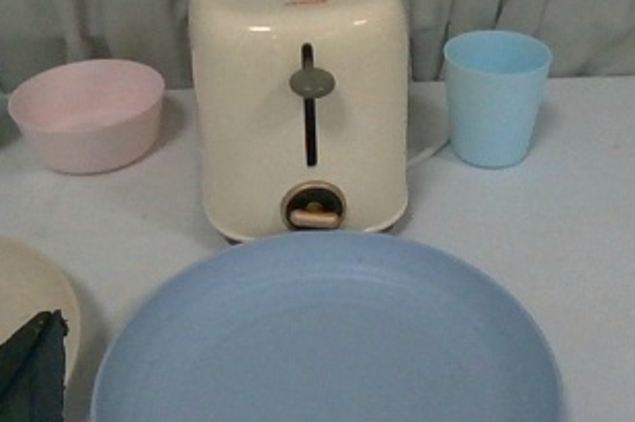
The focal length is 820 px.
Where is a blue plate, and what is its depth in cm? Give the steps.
Location: (324, 410)
Edge pixels: (95, 417), (562, 417)
Span in the image = 562 − 95 = 467 px
Actual span ≈ 22.0 cm
Distance = focal length × actual span ÷ span in the image = 820 × 22.0 ÷ 467 = 38.6 cm
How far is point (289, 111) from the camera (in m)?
0.461
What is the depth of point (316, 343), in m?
0.447
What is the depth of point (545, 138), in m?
0.640
